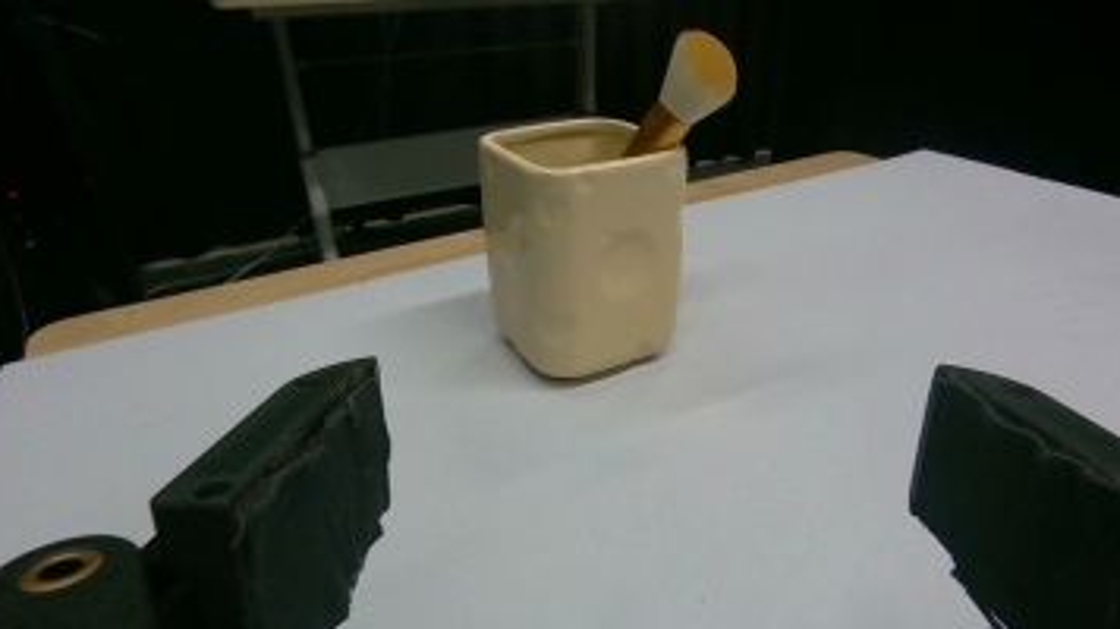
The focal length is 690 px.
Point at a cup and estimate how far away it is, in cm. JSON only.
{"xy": [580, 209], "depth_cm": 29.7}
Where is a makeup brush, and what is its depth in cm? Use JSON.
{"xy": [703, 70], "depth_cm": 29.0}
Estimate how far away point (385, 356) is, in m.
0.376
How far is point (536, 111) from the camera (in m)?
2.177
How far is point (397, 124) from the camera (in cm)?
196.7
